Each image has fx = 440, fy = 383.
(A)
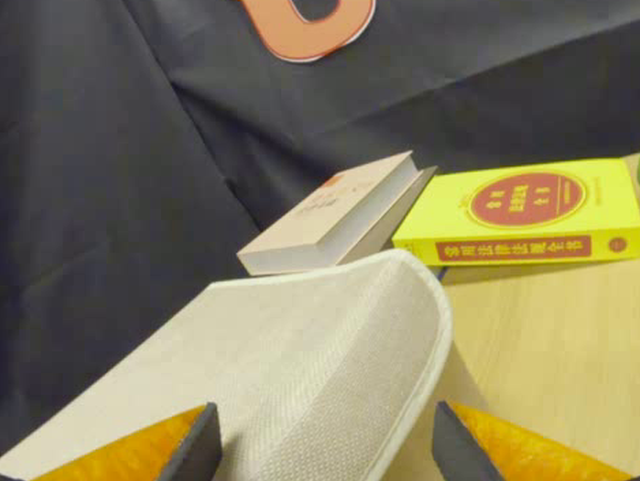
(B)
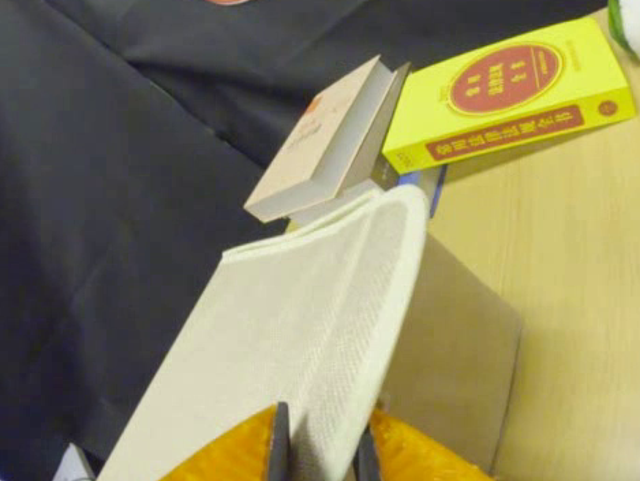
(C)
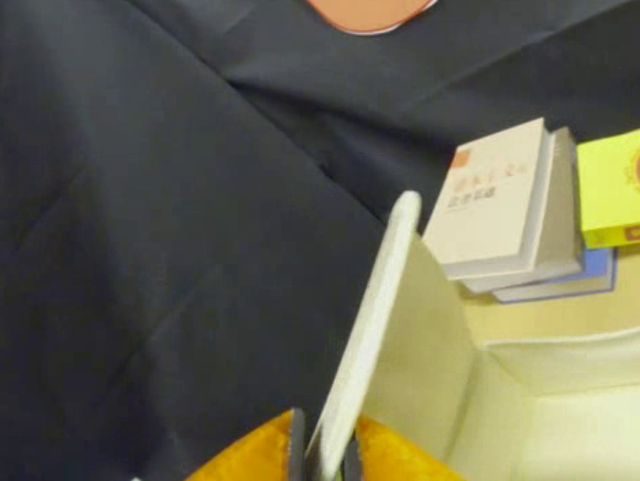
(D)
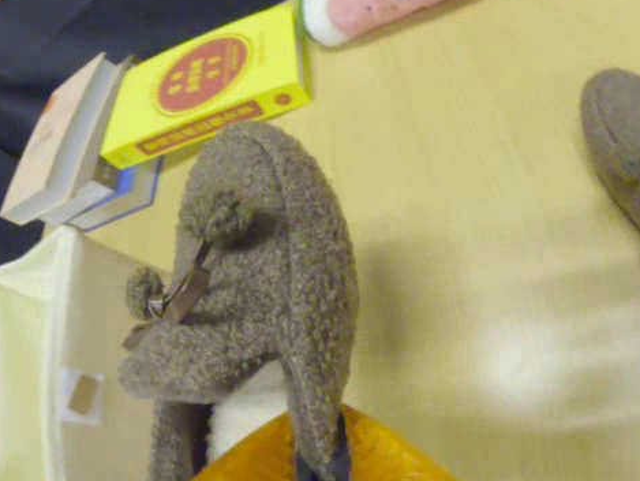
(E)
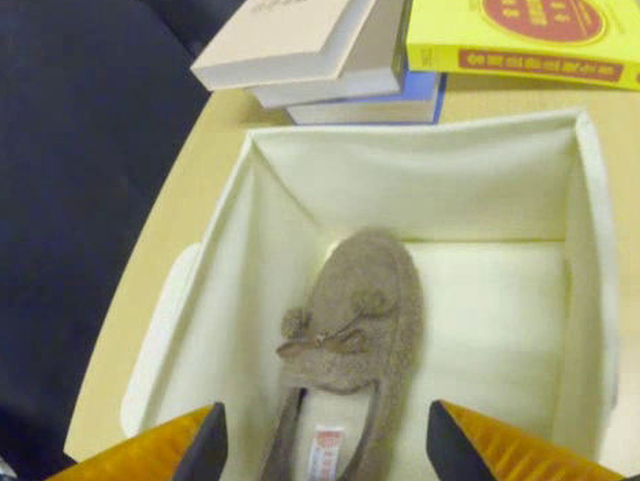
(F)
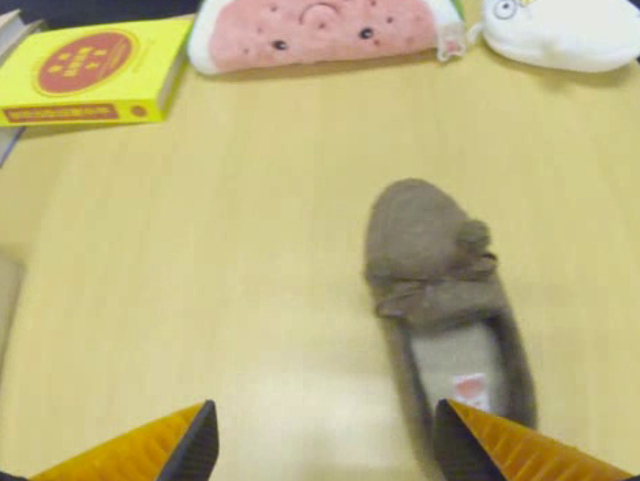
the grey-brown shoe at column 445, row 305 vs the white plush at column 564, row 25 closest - the grey-brown shoe
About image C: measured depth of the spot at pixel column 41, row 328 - 0.752 meters
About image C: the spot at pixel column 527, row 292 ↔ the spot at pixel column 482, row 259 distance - 0.101 meters
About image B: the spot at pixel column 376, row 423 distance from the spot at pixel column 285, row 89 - 0.908 meters
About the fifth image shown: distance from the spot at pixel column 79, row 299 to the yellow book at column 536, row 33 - 1.005 meters
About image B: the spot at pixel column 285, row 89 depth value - 0.914 meters
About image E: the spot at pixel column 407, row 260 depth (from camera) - 0.283 meters
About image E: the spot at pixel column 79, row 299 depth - 0.883 meters
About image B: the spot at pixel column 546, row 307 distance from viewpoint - 0.296 meters
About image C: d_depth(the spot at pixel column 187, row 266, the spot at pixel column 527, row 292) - 0.374 meters
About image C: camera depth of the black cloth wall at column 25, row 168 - 0.741 meters
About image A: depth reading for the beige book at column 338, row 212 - 0.553 meters
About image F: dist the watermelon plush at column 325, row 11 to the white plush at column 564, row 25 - 0.251 meters
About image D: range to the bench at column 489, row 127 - 0.336 meters
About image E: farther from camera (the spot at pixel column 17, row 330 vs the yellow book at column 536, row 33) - the spot at pixel column 17, row 330
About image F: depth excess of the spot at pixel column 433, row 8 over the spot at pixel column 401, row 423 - 0.118 meters
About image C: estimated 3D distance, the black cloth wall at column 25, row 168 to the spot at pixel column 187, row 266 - 0.428 meters
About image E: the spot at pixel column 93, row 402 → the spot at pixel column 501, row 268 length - 0.398 meters
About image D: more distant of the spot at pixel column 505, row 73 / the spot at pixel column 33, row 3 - the spot at pixel column 33, row 3
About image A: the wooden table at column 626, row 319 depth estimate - 0.291 meters
